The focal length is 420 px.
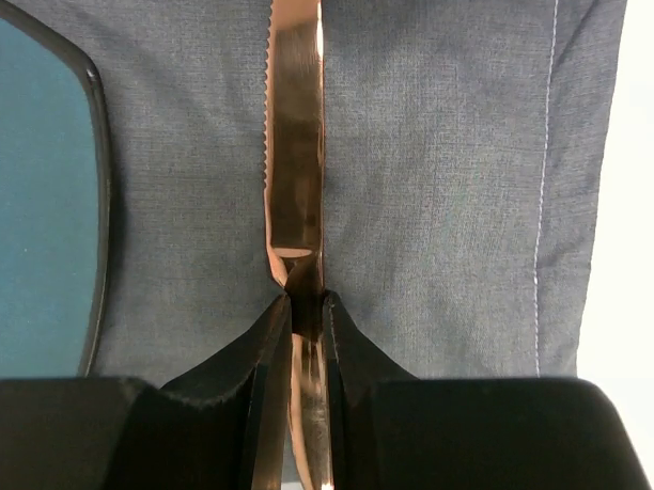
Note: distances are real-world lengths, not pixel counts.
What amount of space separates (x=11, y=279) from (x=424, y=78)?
0.487 feet

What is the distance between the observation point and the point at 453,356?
0.510 feet

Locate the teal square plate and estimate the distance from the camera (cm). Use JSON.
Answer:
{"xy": [33, 201], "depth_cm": 12.9}

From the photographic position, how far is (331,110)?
0.435ft

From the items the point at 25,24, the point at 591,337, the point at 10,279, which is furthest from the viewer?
the point at 591,337

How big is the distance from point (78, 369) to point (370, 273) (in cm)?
10.7

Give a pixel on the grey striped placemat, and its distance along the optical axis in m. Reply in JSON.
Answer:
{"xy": [439, 147], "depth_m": 0.136}

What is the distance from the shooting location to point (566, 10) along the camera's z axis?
0.127 m

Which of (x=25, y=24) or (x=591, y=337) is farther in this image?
(x=591, y=337)

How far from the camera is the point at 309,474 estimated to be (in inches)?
6.49

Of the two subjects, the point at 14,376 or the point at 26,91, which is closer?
the point at 26,91

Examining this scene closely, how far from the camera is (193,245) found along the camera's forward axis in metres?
0.142

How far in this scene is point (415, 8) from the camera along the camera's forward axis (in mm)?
126

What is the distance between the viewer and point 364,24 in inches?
5.01

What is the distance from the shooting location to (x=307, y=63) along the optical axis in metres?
0.124

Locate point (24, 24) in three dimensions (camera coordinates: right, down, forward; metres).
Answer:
(-0.084, -0.061, 0.115)

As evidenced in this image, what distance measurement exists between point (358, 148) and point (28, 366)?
136 mm

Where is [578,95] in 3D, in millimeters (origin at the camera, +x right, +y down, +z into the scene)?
(80, -48, 133)

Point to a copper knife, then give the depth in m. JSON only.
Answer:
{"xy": [295, 147], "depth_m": 0.128}
